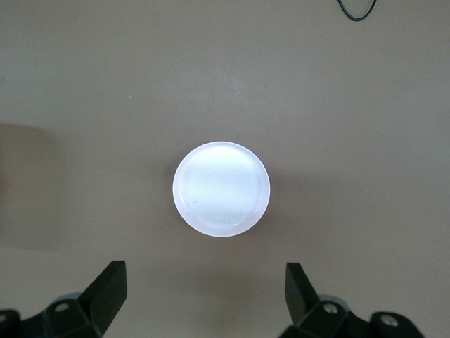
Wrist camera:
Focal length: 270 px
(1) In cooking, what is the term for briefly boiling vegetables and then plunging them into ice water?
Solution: Blanching.
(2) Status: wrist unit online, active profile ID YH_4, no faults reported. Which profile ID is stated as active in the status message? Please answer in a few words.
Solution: YH_4
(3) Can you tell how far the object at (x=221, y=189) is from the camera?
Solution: Around 53.4 cm
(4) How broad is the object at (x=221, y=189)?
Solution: Around 18.7 cm
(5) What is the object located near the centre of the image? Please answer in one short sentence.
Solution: It is a round, white, plate-like object.
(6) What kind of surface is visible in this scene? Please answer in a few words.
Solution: A plain, greyish-beige flat surface.
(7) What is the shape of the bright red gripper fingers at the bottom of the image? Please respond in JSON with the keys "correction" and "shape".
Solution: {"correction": "The gripper fingers are black, not bright red.", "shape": "angular and blocky"}
